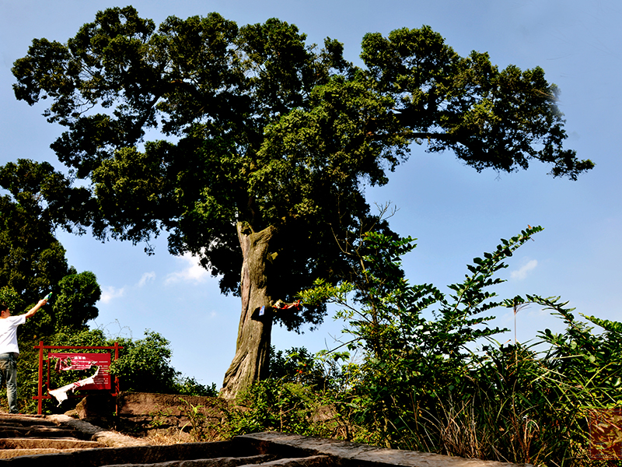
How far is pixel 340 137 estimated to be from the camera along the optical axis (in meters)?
11.7

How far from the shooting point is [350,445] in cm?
285

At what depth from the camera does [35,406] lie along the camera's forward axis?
9.30 m

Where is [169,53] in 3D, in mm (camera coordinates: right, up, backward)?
(-3842, 4873, -13442)

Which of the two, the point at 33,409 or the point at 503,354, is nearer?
the point at 503,354

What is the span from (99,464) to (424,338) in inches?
94.9

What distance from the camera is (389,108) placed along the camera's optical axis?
1291 centimetres

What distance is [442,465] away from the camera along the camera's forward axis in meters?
2.32

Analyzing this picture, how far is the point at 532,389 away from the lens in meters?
3.29

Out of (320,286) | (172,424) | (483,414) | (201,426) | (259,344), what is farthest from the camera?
(259,344)

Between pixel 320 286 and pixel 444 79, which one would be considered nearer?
pixel 320 286

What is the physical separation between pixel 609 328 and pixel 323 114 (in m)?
9.02

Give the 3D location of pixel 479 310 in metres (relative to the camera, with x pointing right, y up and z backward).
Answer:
(1.32, -0.61, -3.95)

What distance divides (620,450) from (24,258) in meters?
17.4

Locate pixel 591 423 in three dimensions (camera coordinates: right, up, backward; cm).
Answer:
(166, -113, -300)

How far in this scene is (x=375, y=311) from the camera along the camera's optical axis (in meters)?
4.37

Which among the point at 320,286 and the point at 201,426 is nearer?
the point at 320,286

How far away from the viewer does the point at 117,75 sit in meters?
13.6

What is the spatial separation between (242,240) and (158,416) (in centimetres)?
584

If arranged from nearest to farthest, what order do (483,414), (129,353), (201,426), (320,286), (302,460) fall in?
1. (302,460)
2. (483,414)
3. (320,286)
4. (201,426)
5. (129,353)

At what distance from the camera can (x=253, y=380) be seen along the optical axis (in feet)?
38.6

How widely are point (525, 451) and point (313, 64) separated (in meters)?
12.3

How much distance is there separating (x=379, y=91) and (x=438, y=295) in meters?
10.2
